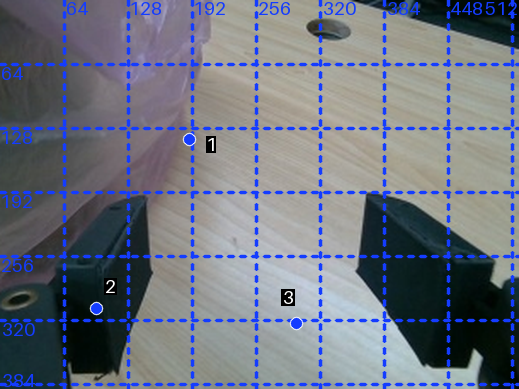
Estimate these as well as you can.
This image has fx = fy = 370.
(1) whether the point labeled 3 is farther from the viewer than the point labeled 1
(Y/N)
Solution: N
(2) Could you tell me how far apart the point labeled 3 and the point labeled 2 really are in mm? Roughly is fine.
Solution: My estimate is 159 millimetres.
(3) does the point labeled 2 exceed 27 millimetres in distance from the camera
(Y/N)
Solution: Y
